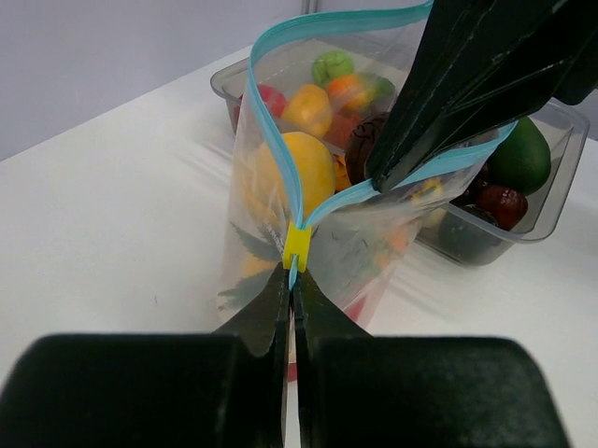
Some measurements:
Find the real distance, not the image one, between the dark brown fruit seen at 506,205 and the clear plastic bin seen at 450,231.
About 3.0 inches.
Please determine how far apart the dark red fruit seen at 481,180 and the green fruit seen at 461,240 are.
About 4.0 inches.
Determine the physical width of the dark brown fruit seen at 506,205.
About 1.9 inches.
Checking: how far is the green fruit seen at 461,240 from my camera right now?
About 14.7 inches.
